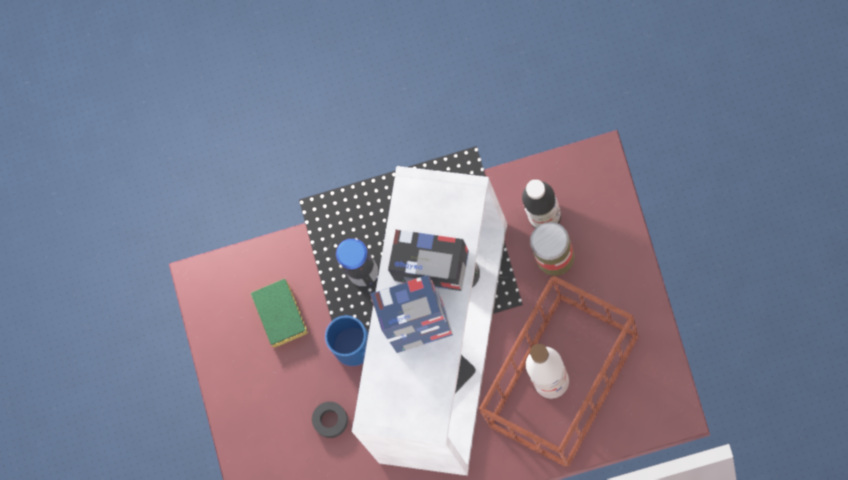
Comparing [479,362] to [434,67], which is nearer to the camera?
[479,362]

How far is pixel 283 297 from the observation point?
4806mm

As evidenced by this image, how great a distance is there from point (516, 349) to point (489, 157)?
3.478 ft

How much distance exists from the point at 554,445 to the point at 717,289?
1.02 m

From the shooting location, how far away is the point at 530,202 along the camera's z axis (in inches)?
183.65

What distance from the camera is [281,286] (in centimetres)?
481.1

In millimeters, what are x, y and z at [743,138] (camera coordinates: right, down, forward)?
(644, -204, 5549)

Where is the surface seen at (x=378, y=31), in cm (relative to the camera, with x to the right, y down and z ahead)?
(-9.4, -43.2, 571.2)

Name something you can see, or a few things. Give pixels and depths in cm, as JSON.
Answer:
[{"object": "sponge", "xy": [279, 313], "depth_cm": 480.0}, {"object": "box", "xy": [428, 258], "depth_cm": 442.5}]

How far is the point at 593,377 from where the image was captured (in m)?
4.72

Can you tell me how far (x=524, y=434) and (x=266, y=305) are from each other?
21.32 inches

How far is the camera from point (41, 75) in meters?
5.79

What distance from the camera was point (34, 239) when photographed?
224.32 inches

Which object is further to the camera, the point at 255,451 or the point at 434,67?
the point at 434,67

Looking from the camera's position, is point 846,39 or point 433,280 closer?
point 433,280

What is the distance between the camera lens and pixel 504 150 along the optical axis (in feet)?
18.41

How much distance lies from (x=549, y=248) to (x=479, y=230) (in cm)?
20.1

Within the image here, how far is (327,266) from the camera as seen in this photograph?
190.39 inches
